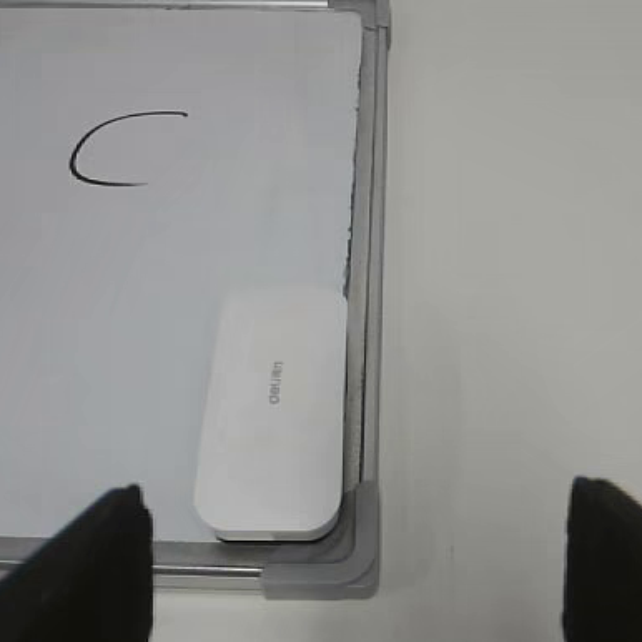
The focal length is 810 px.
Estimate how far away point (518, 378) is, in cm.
39.8
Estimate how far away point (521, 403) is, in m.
0.39
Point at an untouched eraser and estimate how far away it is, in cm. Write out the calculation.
Pixel: (270, 448)
Edge pixels: (205, 412), (343, 416)
Size in the image = √((343 − 205)² + (416 − 412)²) = 138 px
Real size ≈ 6.1 cm
Distance from the camera = focal length × real size ÷ size in the image = 810 × 6.1 ÷ 138 = 35.8 cm
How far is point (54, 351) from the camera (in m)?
0.41
